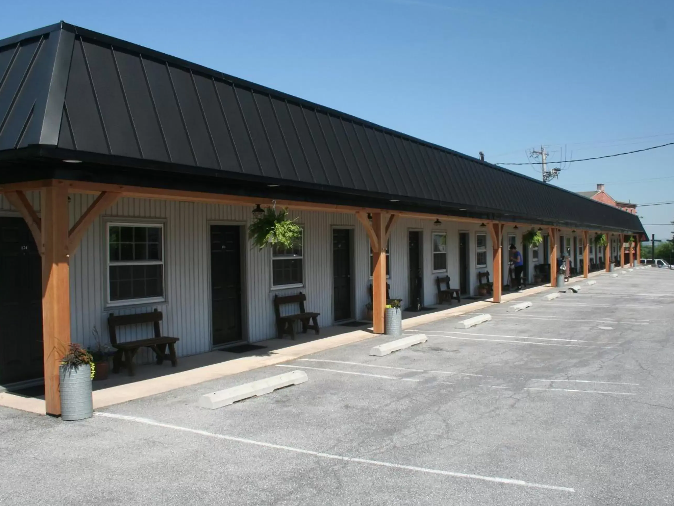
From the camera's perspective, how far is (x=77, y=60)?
21.0 feet

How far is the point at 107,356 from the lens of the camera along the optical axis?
8.62 meters

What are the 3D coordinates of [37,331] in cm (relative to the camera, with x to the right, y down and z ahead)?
(-426, 112, 824)

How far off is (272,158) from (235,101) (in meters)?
0.97

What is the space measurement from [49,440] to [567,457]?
4.99 m

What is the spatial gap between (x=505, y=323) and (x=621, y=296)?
32.9 feet

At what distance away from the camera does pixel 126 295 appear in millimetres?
9141

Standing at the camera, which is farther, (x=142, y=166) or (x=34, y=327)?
(x=34, y=327)

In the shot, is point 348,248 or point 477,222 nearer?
point 348,248

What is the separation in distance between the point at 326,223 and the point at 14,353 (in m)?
7.43

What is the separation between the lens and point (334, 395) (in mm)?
7542

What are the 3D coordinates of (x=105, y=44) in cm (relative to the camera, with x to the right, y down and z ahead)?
(-273, -247, 681)

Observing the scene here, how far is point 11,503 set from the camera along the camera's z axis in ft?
14.3

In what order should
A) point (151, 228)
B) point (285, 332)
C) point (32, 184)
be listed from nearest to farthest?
point (32, 184), point (151, 228), point (285, 332)

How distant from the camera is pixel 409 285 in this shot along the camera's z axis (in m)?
17.4

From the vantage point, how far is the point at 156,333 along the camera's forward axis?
9.38m

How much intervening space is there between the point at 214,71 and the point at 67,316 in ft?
12.9

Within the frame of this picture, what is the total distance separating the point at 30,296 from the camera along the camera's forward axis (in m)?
8.11

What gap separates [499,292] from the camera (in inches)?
765

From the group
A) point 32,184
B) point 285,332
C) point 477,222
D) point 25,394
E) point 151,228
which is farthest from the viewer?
point 477,222

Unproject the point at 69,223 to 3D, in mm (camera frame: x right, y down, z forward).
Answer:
(-3828, -428, 8273)

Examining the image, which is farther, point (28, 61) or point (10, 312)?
point (10, 312)

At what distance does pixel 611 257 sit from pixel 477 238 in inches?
1260
